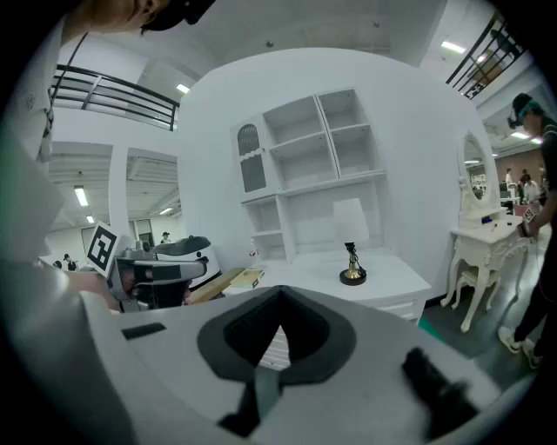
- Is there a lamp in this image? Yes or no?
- yes
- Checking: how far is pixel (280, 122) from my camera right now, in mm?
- ~972 millimeters
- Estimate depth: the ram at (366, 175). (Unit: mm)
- can't see any ram
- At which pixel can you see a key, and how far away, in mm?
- not in this picture
